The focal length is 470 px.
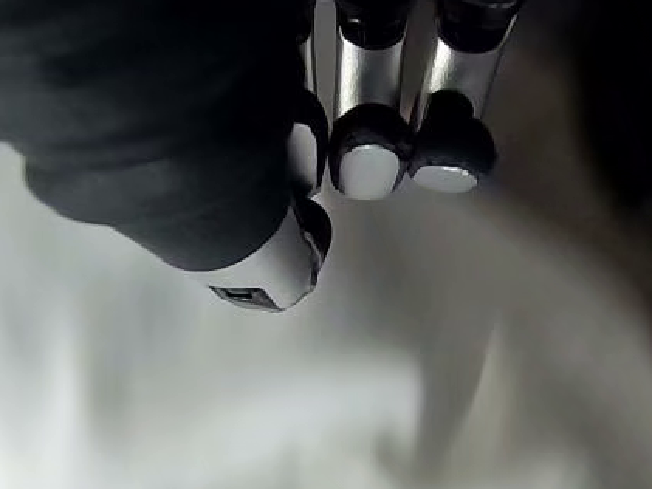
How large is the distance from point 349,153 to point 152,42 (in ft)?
0.232

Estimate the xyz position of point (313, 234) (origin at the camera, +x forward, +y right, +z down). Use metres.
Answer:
(0.096, -0.003, -0.002)

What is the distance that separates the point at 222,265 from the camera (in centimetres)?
7.9

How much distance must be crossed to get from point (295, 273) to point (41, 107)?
4.9 centimetres

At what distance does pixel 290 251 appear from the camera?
0.085 metres

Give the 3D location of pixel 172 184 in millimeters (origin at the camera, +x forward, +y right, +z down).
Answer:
(64, -21, -8)

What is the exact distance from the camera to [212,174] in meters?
0.064

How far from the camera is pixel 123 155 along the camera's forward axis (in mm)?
60

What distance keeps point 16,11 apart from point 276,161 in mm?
41

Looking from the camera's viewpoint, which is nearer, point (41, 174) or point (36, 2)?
point (36, 2)

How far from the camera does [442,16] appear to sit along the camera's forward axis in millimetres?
117

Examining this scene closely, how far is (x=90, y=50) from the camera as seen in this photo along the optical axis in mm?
45

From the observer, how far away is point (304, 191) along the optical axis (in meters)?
0.089

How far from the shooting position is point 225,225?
0.074 meters

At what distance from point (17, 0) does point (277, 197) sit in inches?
1.75
